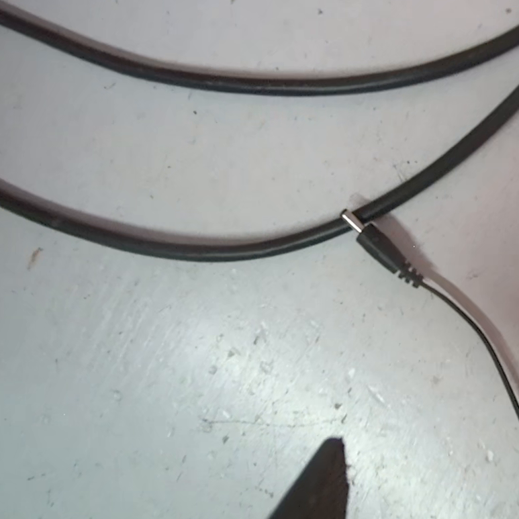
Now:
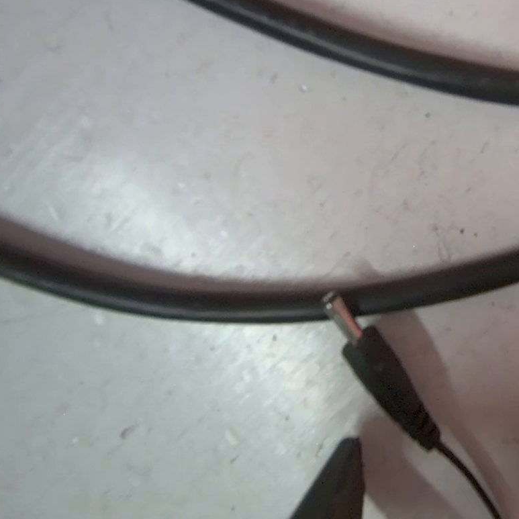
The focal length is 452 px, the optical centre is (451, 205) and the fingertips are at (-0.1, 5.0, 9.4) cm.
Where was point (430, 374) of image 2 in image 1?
[411, 247]
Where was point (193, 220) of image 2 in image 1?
[270, 204]
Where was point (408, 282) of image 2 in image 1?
[384, 196]
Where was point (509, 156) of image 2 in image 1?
[421, 114]
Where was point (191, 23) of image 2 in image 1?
[252, 105]
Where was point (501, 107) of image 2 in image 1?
[409, 89]
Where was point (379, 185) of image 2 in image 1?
[359, 153]
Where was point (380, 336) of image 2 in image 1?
[377, 229]
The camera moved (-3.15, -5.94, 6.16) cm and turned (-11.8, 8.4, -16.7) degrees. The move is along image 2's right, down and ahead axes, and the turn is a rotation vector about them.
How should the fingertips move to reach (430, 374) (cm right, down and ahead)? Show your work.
Match in image 1: (411, 247)
Lens distortion: small
Without the rotation = (411, 247) rotated by (11.8, -8.4, 16.7) degrees = (346, 131)
Disparity in y = 131 − 374 = -243 px
Pixels from centre = 131 − 205 = -74 px
Depth = (focal length × move down − pixels from centre × move ahead) / disparity = (452 × (-5.94) − (-74) × 6.16) / (-243) = (-2684.88 − (-455.84)) / (-243) = -2229.04 / (-243) = 9.2 cm
Right of the camera ≈ -0.4 cm
Down from the camera ≈ 3.2 cm
Offset = (right, down, depth) − fingertips = (-0.4, 3.2, 9.2) − (-0.1, 5.0, 9.4) = (-0.3, -1.8, -0.2) cm
Would closing now pinch that exact spot? maybe
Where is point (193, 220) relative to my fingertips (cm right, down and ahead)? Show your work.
Match in image 1: (270, 204)
Lens distortion: small
Without the rotation = (270, 204) rotated by (11.8, -8.4, 16.7) degrees = (204, 38)
Disparity in y = 38 − 220 = -182 px
Pixels from centre = 38 − 205 = -167 px
Depth = (focal length × move down − pixels from centre × move ahead) / disparity = (452 × (-5.94) − (-167) × 6.16) / (-182) = (-2684.88 − (-1028.72)) / (-182) = -1656.16 / (-182) = 9.1 cm
Right of the camera = (x − centre x) × depth / focal length = (193 − 451) × 9.1 / 452 = -5.2 cm
Down from the camera = (y − centre y) × depth / focal length = (220 − 205) × 9.1 / 452 = 0.3 cm
Offset = (right, down, depth) − fingertips = (-5.2, 0.3, 9.1) − (-0.1, 5.0, 9.4) = (-5.1, -4.7, -0.3) cm
Would closing now pinch that exact spot? no
